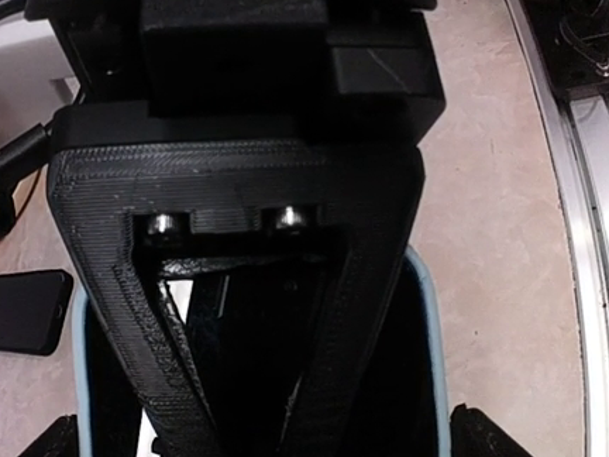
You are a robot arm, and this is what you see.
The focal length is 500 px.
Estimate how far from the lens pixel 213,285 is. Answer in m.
Around 0.092 meters.
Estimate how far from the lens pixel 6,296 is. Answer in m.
Around 0.408 meters.
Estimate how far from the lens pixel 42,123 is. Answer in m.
Around 0.105 meters.
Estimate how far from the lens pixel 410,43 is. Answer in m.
Around 0.071 meters.
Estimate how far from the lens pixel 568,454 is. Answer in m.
Around 0.187 meters.
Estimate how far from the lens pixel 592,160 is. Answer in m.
Around 0.242 meters.
